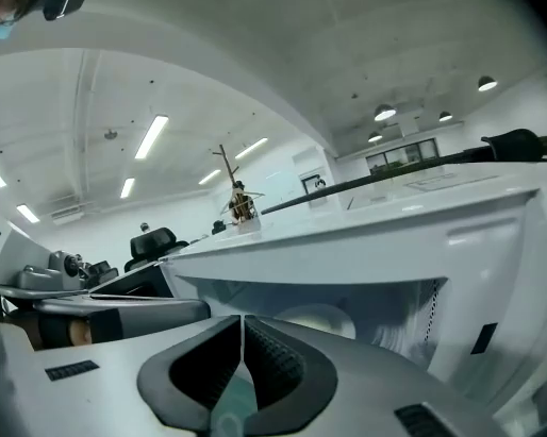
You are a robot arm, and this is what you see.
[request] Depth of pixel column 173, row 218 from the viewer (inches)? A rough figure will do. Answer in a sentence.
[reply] Measured from the camera, pixel column 173, row 218 is 173 in away.
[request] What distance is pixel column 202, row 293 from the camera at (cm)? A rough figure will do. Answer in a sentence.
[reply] In this image, the depth of pixel column 202, row 293 is roughly 24 cm.
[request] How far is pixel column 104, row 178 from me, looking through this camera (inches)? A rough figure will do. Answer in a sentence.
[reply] In this image, the depth of pixel column 104, row 178 is roughly 104 in.
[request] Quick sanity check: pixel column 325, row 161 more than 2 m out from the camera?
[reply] yes
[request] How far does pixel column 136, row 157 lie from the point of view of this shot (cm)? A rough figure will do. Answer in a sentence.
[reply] The camera is separated from pixel column 136, row 157 by 230 cm.
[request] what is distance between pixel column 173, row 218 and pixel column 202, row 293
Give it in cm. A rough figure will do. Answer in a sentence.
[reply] Between pixel column 173, row 218 and pixel column 202, row 293, the distance is 511 cm.
